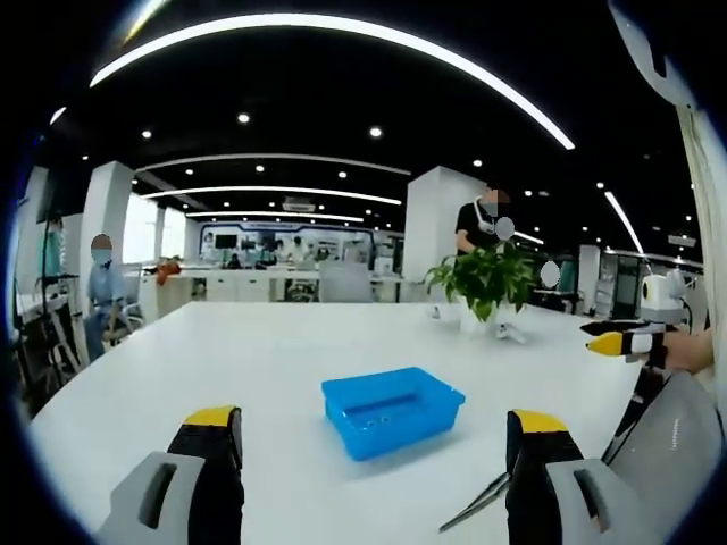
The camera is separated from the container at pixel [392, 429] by 24.2 centimetres.
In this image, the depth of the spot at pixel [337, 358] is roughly 53.0 centimetres.
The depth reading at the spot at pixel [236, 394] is 32.3 centimetres.
